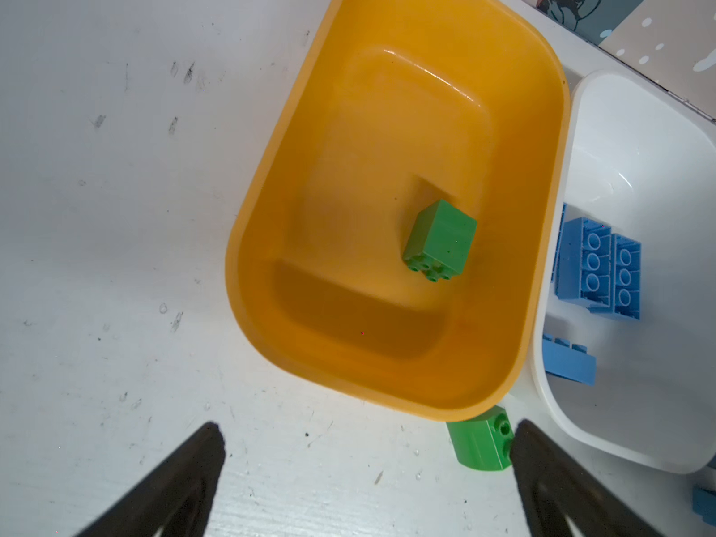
Counting everything to the gripper's right as seen by the camera, is the green lego seen at (443, 230) one of the things counted? -> yes
Held up as a printed transparency and seen from its printed side, which side of the blue brick seen at (583, 287) would the green lego seen at (443, 230) be on, left or right? -> left
In an image editor, if I drag the gripper horizontally until it overlaps the blue brick seen at (583, 287), which direction, left or right, do I drag? -> right
